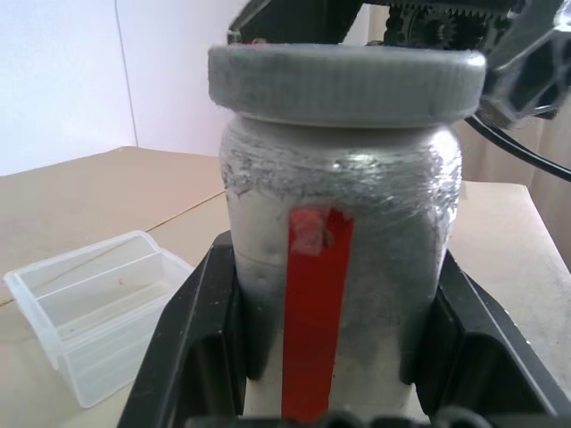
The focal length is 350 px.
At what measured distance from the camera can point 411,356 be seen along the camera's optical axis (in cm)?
6.9

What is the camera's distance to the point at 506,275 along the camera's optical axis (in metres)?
0.302

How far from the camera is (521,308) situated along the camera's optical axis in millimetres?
260

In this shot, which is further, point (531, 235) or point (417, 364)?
point (531, 235)

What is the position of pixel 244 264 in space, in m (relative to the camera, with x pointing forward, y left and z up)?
(0.065, 0.008, -0.009)

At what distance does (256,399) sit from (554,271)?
1.100ft

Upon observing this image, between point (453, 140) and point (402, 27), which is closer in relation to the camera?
point (453, 140)

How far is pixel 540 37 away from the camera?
2.79 inches

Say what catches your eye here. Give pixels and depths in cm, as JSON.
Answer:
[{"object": "jar", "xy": [338, 284], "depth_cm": 5.8}]

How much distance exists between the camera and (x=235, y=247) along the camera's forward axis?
0.067m

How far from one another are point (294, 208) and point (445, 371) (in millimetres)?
41

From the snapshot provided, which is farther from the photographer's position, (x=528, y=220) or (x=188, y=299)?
(x=528, y=220)

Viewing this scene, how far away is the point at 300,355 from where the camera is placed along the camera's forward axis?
6.4 cm

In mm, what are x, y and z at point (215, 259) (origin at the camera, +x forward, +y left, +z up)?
(73, 15, -9)

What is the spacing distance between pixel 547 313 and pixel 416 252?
0.873 feet

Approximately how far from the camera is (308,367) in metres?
0.065

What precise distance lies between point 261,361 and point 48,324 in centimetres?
16.9

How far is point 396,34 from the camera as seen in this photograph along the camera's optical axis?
0.424 feet
